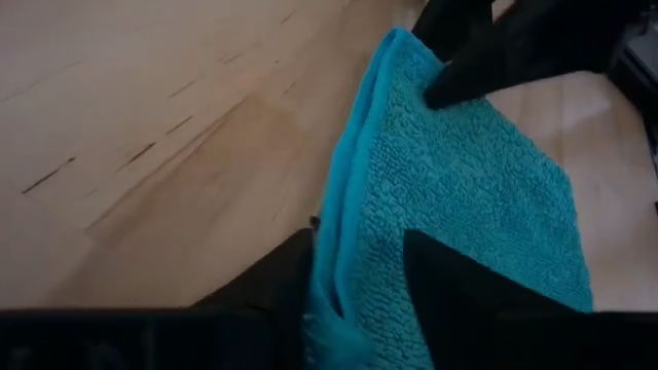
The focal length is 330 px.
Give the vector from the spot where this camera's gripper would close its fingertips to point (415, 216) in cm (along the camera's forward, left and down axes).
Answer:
(1.3, -2.1, -0.9)

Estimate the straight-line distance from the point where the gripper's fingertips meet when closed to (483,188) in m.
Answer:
0.070

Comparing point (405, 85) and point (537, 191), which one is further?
point (537, 191)

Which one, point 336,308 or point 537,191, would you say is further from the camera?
point 537,191

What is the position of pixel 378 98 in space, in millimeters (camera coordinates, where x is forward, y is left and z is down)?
(128, -18, -35)

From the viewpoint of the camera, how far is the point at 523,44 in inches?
4.66

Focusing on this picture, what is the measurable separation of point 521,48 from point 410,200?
0.068m

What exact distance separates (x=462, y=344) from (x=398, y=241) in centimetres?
4.6

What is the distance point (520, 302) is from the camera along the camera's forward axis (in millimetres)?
60

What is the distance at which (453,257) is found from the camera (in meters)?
0.082

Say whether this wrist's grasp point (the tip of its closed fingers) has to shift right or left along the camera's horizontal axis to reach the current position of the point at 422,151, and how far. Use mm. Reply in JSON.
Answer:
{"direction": "right", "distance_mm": 26}

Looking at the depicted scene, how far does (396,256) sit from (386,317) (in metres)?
0.020

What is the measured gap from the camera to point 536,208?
0.527 feet

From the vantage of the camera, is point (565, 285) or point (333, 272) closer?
point (333, 272)

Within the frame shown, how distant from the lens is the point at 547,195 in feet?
0.546

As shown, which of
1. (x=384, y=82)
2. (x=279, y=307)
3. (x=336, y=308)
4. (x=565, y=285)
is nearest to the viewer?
(x=279, y=307)

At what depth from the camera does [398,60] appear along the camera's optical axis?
137mm

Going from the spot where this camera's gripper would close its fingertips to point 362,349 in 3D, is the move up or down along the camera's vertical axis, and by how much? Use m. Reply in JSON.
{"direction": "down", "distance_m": 0.026}

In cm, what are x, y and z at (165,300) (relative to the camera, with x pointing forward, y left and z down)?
(7.9, 4.0, 2.7)

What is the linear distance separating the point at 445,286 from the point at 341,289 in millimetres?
31

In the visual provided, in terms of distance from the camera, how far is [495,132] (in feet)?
0.516

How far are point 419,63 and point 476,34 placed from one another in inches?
1.17

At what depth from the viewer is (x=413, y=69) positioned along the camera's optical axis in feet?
0.462

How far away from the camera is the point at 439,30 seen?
0.147 metres

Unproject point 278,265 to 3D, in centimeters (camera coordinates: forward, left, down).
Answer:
(7.5, 1.2, 1.7)

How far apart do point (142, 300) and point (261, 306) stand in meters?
0.038

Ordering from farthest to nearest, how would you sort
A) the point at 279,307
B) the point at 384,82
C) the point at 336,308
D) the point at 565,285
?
the point at 565,285 → the point at 384,82 → the point at 336,308 → the point at 279,307
